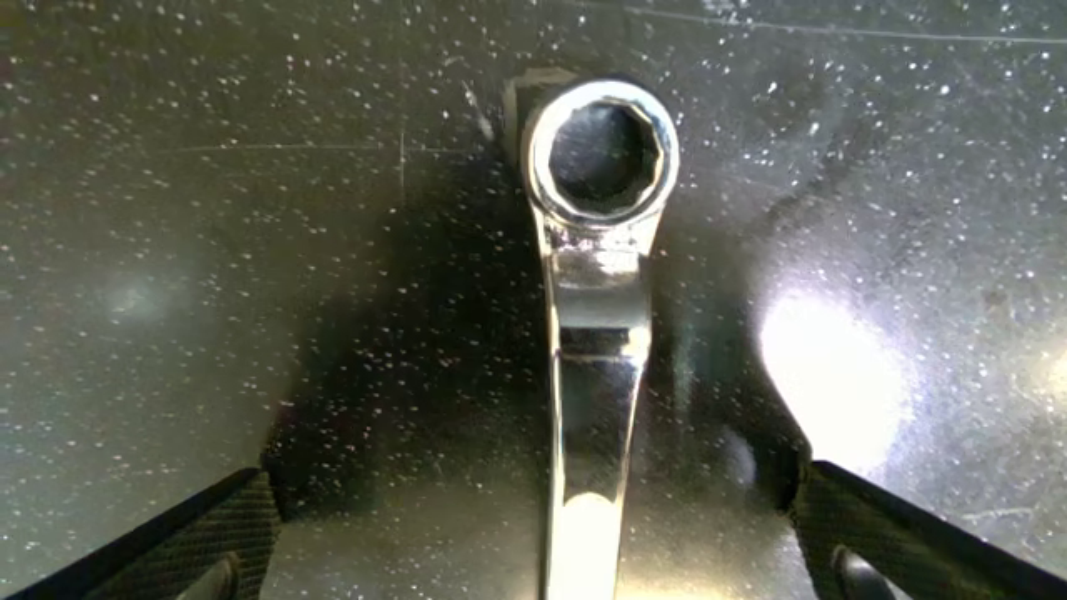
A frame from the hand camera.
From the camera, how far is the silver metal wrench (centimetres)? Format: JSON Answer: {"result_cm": 8.4}
